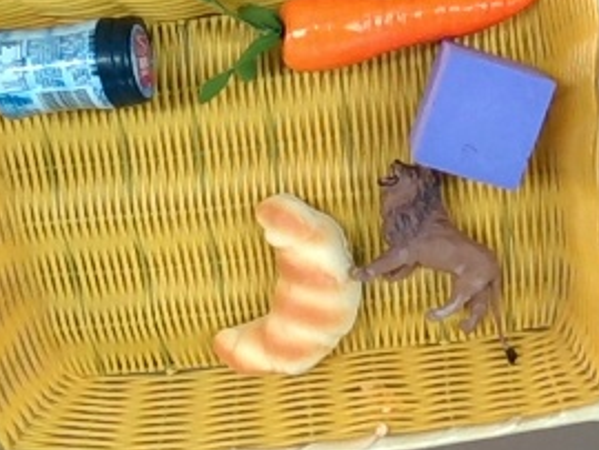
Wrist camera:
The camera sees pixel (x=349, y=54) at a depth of 0.469 m.
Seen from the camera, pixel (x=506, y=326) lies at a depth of 0.524 m.
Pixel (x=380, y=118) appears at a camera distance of 0.507 m.
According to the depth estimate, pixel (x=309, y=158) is 0.519 m from the camera.
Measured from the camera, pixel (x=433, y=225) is 0.491 m away.
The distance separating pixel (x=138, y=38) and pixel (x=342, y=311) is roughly 0.189 m.
